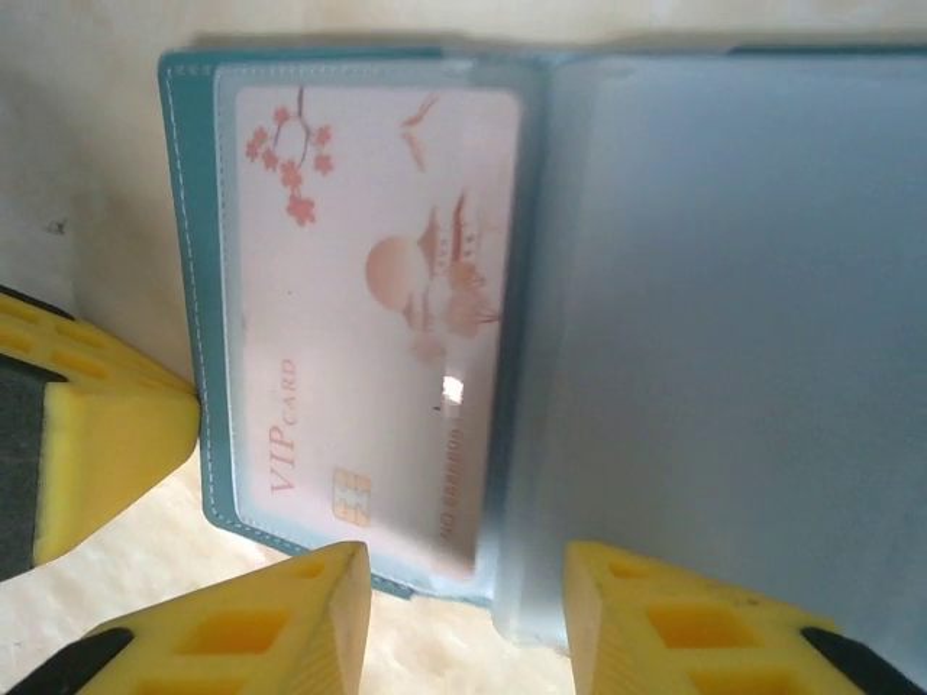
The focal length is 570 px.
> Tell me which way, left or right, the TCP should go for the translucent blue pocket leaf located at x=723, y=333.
right
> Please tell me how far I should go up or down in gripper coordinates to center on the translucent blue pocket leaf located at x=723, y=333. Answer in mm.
up 39mm
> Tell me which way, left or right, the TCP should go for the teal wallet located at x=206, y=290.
left
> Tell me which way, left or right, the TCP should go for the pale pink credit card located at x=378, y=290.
left
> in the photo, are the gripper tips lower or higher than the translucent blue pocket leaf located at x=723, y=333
lower
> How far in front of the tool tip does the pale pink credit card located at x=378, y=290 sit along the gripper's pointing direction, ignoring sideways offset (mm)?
28mm
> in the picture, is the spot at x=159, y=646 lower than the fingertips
yes
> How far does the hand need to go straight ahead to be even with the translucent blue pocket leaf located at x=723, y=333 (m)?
0.007m
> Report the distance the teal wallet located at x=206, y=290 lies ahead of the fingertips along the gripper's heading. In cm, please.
4.6cm
